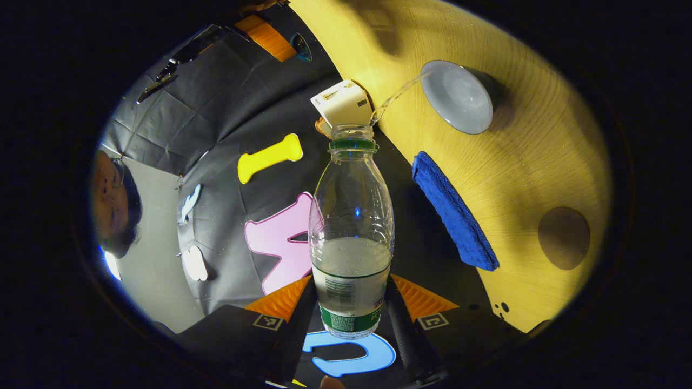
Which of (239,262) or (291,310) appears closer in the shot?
(291,310)

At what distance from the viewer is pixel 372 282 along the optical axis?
100 millimetres

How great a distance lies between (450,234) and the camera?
403 millimetres

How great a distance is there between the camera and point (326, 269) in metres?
0.100

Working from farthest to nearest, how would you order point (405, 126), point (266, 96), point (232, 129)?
1. point (232, 129)
2. point (266, 96)
3. point (405, 126)

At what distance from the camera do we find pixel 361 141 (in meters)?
0.099

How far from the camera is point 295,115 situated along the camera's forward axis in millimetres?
685

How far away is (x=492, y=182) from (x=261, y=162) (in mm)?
717

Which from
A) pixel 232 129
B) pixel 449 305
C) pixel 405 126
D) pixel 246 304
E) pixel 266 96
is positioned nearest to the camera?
pixel 449 305

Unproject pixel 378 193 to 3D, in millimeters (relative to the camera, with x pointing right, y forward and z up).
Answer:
(17, 103, 3)

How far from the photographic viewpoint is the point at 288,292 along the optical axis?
4.06 inches

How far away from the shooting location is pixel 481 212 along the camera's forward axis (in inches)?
9.96

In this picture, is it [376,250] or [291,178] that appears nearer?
[376,250]

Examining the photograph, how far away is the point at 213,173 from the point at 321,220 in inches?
35.69

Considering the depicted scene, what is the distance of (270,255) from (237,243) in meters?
0.169

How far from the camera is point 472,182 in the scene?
240 mm

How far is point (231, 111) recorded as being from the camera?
0.489 metres

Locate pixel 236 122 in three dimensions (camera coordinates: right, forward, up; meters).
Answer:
(-0.491, 0.570, 0.372)

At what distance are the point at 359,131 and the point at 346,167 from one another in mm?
28

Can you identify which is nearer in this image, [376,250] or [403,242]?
[376,250]

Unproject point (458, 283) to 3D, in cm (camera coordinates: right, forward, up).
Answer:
(29.3, 35.0, -26.2)

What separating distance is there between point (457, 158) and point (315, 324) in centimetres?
56.5

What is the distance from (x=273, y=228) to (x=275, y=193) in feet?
0.450
